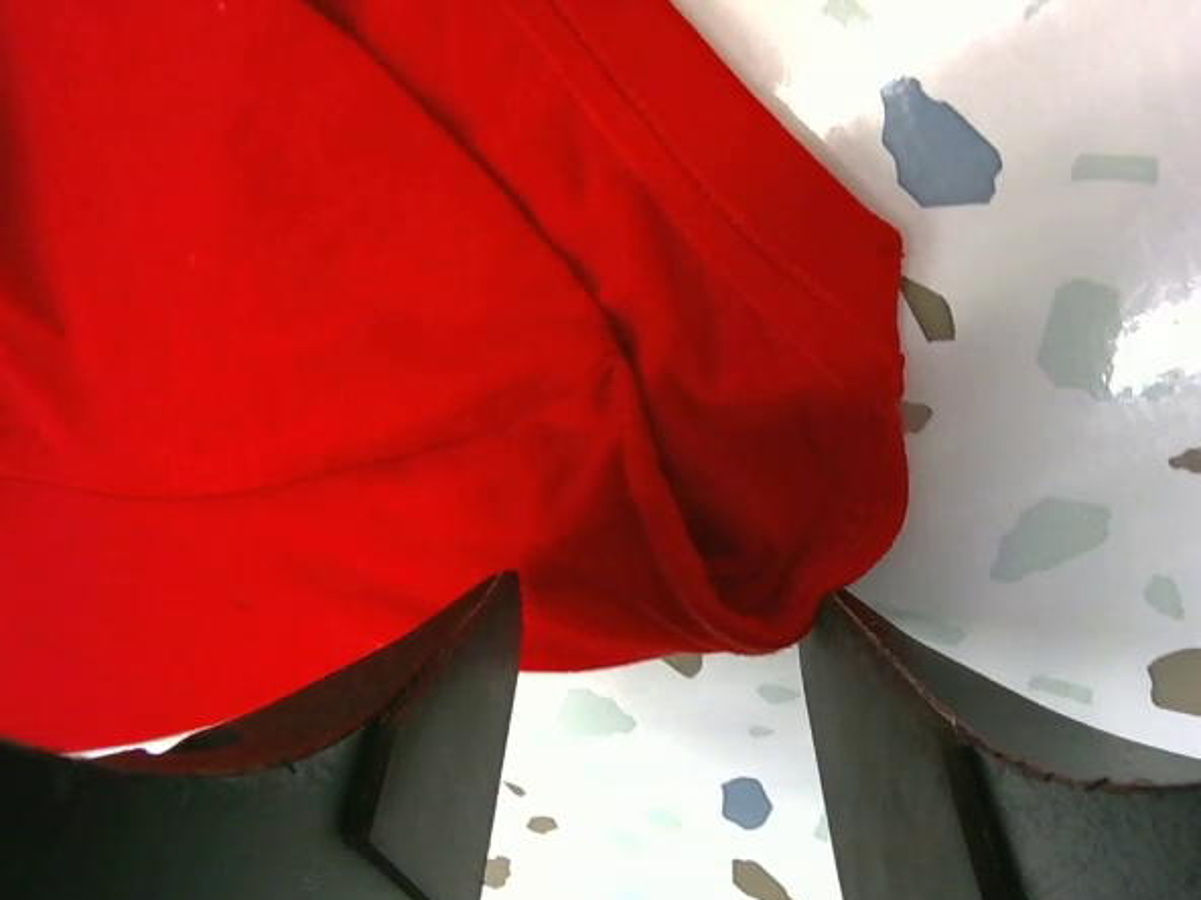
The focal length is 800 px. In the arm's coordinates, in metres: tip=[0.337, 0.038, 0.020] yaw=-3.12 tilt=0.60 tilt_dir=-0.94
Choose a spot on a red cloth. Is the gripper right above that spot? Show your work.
Red cloth: pixel (402, 298)
Going straight down, the gripper lands at: (659, 593)
Offset right in the image ≈ -0.051 m
Offset up in the image ≈ 0.052 m
Image right, in the arm's axes = (cos(yaw), sin(yaw)) = (cos(-3.12), sin(-3.12)) = (-1.000, -0.022)
Image up, in the arm's axes = (-sin(yaw), cos(yaw)) = (0.022, -1.000)
Move = offset right × image right + offset up × image up = -0.051 × (-1.000, -0.022) + 0.052 × (0.022, -1.000) = (0.052, -0.051) m
Goal = tip + move = (0.337, 0.038) + (0.052, -0.051) = (0.389, -0.013) m
Length of the move = √(0.052² + (-0.051)²) = 0.073 m
Lined up (within 0.02 m)? 0.073 ≥ 0.02, so no
